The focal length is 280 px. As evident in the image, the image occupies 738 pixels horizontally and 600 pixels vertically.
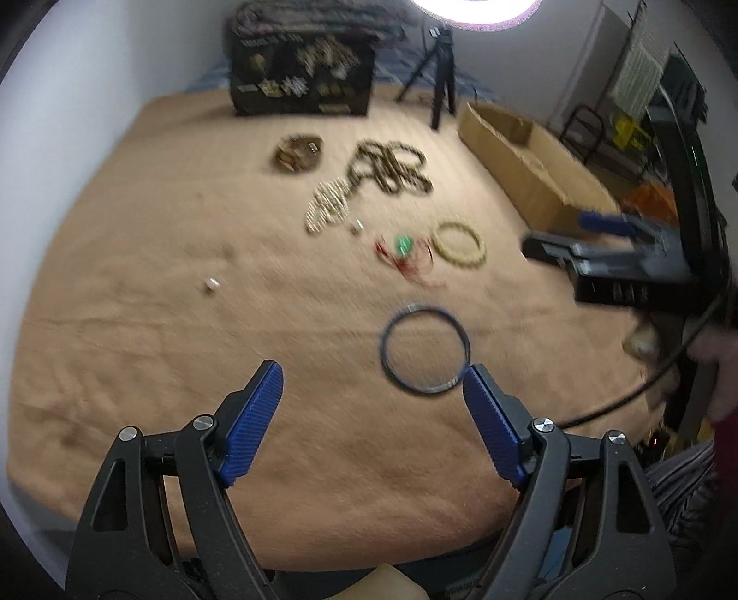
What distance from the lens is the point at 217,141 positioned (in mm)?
324

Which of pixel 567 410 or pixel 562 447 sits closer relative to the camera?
pixel 562 447

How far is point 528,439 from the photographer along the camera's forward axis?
0.208ft

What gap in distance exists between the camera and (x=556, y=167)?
38.4 cm

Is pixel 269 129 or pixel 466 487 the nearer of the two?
pixel 466 487

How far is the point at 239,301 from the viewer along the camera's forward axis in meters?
0.206

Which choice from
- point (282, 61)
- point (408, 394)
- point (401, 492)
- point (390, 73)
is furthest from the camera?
point (390, 73)

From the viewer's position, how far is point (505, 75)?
4.346ft

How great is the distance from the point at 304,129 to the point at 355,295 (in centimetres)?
28.7

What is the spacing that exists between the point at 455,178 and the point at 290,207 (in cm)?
21.0

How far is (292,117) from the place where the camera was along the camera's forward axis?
380mm

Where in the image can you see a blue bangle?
(425, 351)

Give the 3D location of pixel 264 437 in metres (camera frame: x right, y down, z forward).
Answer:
(-0.069, 0.095, 0.158)

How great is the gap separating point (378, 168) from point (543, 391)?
11.51 inches

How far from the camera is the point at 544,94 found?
141.3cm

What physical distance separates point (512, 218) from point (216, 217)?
0.332 metres

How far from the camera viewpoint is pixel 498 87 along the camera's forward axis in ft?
4.624

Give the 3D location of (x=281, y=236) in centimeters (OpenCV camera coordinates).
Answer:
(-8.0, -5.0, 24.4)
